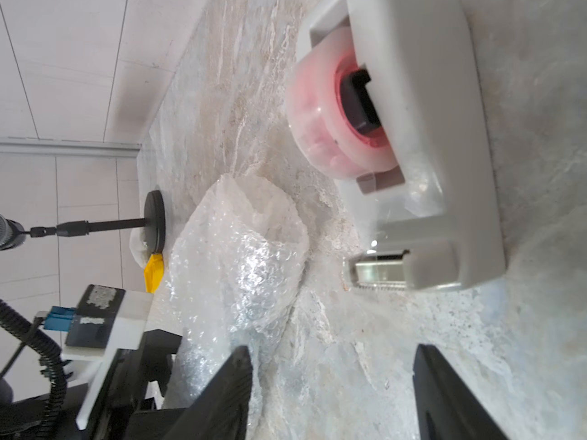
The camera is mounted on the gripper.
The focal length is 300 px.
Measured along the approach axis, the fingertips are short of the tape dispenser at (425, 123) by 3.7 cm.
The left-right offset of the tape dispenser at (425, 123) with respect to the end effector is 3.0 cm to the right.
